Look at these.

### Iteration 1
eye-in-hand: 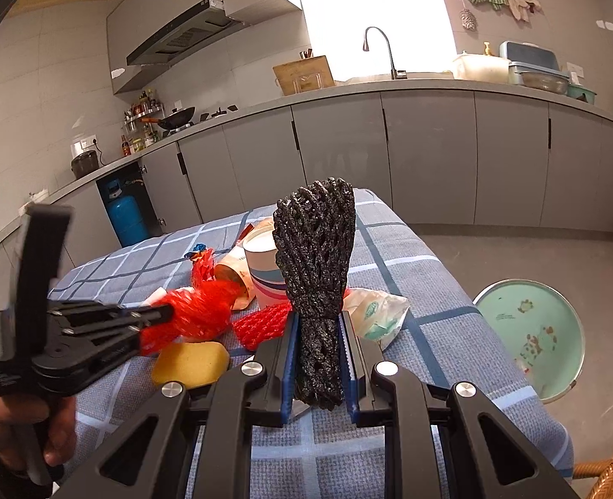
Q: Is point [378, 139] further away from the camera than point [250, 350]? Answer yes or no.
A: Yes.
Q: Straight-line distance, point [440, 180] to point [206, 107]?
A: 184 centimeters.
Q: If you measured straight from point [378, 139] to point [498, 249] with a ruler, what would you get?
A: 78 centimeters.

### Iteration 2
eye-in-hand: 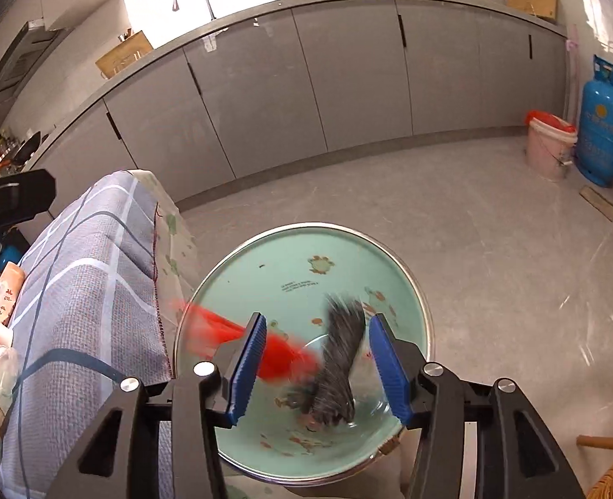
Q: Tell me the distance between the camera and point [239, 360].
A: 8 centimeters.
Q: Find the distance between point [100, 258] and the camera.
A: 19 centimeters.
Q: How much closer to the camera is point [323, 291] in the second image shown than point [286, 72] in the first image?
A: 108 centimeters.

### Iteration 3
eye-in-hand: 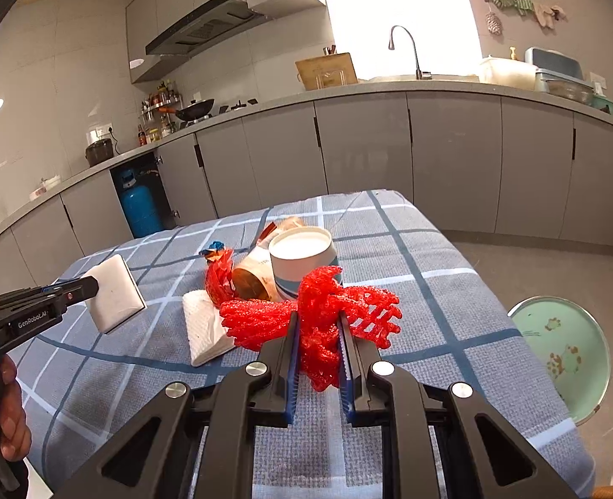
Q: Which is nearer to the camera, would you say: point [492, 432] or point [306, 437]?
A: Point [492, 432].
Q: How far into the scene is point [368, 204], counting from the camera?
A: 47 centimeters.

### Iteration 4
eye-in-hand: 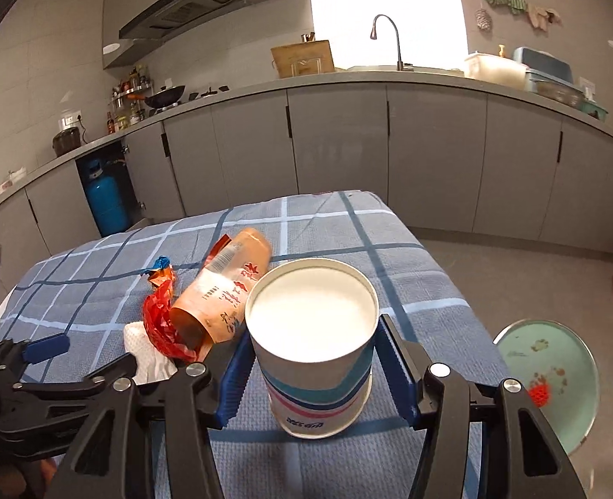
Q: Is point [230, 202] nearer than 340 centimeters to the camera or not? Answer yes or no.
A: Yes.
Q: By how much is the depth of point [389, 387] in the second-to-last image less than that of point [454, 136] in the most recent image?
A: 80 centimeters.
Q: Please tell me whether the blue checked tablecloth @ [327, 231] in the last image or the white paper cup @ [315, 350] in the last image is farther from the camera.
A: The blue checked tablecloth.

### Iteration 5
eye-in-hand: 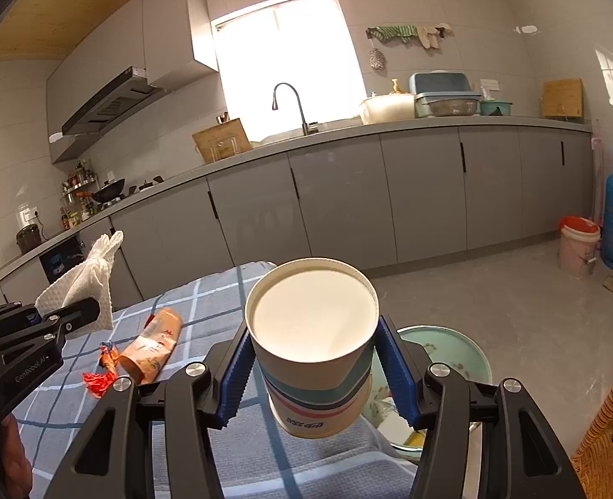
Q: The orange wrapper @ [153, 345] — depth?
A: 33 centimeters.
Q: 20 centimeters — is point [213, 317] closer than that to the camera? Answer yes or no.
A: No.
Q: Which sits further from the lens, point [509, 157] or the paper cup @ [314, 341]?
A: Point [509, 157].
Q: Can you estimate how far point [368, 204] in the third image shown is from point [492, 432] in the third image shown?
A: 45 centimeters.

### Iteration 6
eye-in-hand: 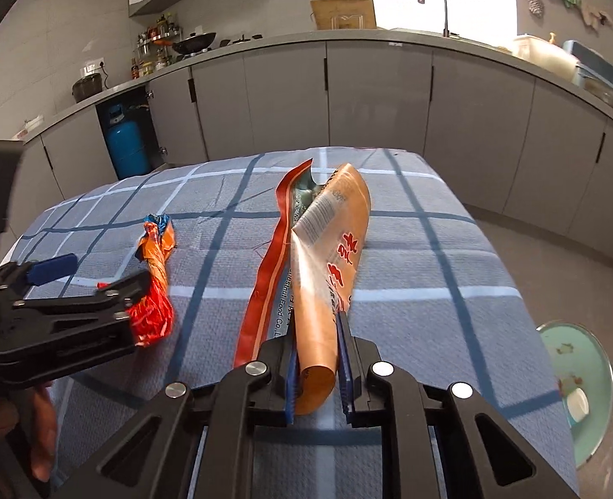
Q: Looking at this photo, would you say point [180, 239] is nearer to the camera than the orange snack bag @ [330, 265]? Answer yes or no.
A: No.
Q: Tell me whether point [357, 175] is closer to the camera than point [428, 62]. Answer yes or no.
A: Yes.
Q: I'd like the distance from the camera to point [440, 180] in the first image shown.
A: 107 centimeters.
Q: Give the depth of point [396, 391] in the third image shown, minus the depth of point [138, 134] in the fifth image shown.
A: -160 centimeters.
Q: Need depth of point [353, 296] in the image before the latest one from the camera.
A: 10 centimeters.
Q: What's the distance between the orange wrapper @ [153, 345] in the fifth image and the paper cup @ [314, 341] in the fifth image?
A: 36 centimeters.
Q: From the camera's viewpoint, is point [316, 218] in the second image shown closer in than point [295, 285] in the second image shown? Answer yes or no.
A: No.
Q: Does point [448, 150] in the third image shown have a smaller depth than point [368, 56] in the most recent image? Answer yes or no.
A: No.
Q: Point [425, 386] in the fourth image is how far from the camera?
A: 7 centimeters.
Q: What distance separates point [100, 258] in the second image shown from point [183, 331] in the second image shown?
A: 11 centimeters.
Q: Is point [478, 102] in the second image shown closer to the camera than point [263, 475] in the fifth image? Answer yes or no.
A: No.
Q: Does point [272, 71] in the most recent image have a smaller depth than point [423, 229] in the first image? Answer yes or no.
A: Yes.
